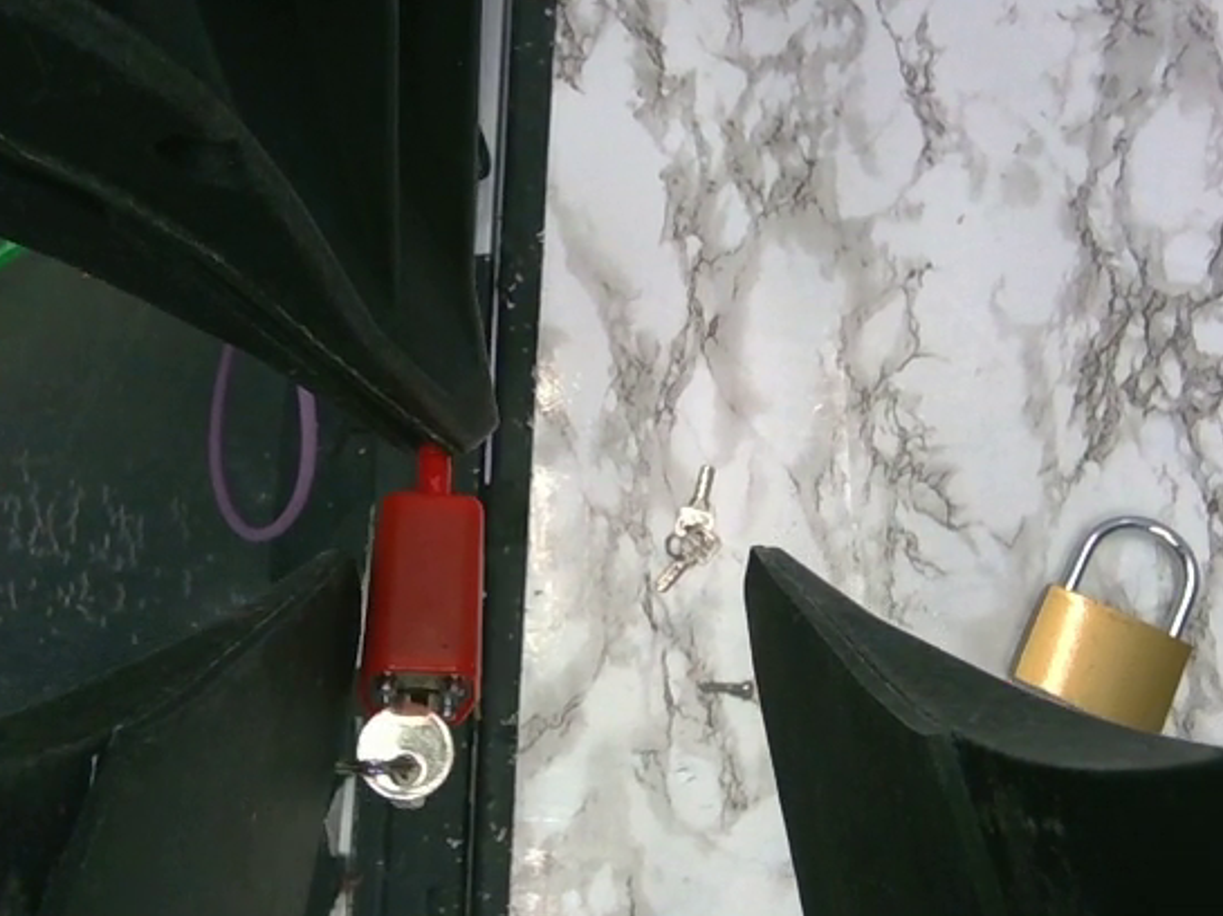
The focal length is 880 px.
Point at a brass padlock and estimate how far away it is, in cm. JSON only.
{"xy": [1111, 665], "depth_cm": 40.6}
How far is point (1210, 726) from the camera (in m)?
0.407
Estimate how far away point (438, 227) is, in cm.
14.8
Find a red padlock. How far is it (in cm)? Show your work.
Location: (425, 598)
Edge pixels: (418, 700), (441, 450)
Span in the image = sqrt((441 - 418)**2 + (700 - 450)**2) = 251 px
Physical span ~ 4.2 cm
Distance from the camera = focal length * physical span / span in the image = 880 * 4.2 / 251 = 14.7 cm
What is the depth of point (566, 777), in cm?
45.3
